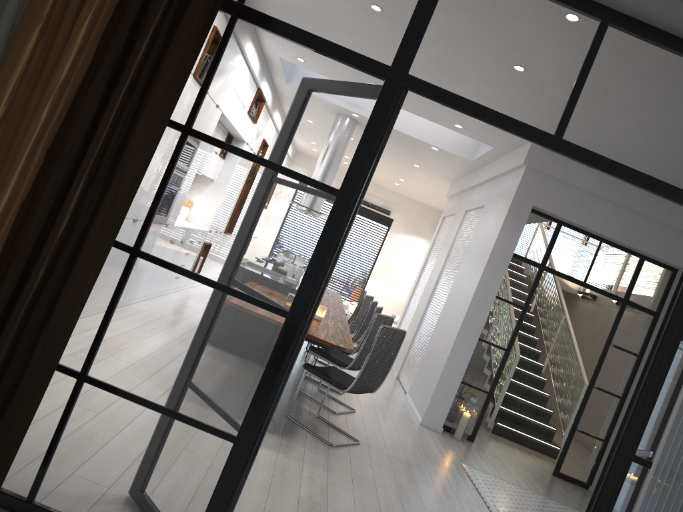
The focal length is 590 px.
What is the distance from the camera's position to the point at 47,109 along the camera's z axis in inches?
76.8

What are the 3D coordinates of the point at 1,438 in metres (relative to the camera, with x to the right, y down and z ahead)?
(-1.06, 0.62, 1.84)

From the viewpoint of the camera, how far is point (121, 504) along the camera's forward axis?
2.28m

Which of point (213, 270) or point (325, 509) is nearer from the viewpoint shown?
point (213, 270)

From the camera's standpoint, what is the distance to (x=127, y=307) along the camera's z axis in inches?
90.1

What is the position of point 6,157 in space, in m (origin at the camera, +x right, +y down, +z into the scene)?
(-1.13, -0.28, 1.99)

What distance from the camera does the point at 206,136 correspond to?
2.30 m

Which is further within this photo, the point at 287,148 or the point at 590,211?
the point at 590,211

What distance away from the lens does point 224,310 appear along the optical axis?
2.30m

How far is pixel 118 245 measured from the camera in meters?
2.29

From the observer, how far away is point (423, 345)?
8058 millimetres

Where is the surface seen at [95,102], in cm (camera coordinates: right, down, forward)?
(-82, -46, 197)

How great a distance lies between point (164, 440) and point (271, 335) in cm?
58

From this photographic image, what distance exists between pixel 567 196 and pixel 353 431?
350 centimetres

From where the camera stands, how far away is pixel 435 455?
216 inches

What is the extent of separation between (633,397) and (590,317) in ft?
32.4

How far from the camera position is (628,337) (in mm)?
6728

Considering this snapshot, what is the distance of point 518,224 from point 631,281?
1.50 metres

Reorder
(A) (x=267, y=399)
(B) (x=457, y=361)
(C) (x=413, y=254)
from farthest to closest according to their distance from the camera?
(C) (x=413, y=254) > (B) (x=457, y=361) > (A) (x=267, y=399)

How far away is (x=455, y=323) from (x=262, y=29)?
5058mm

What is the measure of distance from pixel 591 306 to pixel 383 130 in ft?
34.6

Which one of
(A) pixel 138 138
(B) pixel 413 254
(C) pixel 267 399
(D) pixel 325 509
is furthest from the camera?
(B) pixel 413 254
